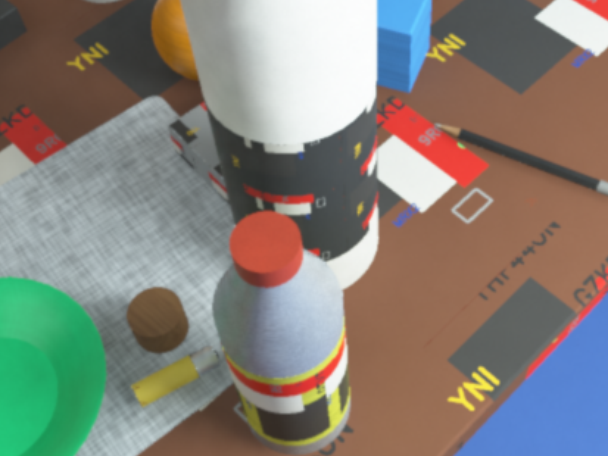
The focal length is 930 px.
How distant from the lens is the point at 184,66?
0.638 meters

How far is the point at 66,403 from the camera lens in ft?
1.771

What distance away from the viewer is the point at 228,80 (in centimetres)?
41.5

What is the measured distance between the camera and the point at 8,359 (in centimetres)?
56.2

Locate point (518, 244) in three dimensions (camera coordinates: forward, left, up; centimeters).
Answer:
(58.4, -13.6, -1.1)

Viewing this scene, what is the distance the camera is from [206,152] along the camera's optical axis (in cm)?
60.3

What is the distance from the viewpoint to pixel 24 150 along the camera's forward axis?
65.3cm

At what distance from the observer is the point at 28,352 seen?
56.4 cm

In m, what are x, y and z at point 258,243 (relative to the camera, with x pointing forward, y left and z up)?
(0.390, 0.019, -0.006)

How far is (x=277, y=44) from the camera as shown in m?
0.386

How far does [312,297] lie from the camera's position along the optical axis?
412 mm
